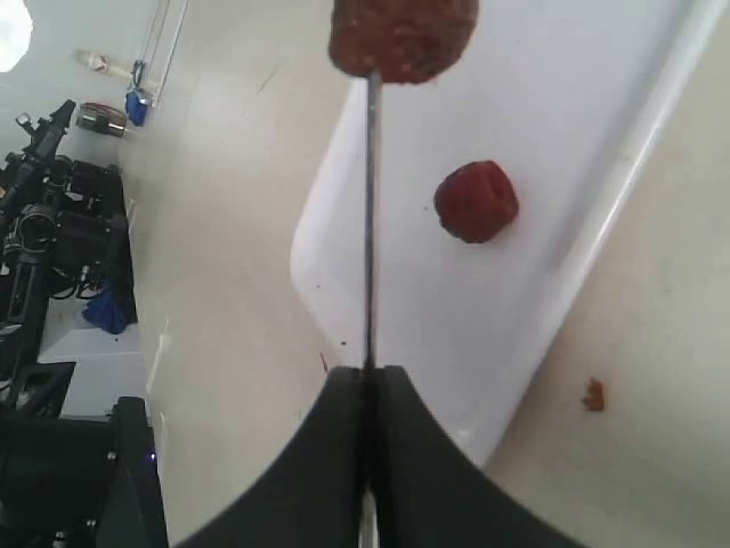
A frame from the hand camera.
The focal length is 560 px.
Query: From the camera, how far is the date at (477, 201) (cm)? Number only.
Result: 17.6
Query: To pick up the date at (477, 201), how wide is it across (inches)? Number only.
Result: 1.0
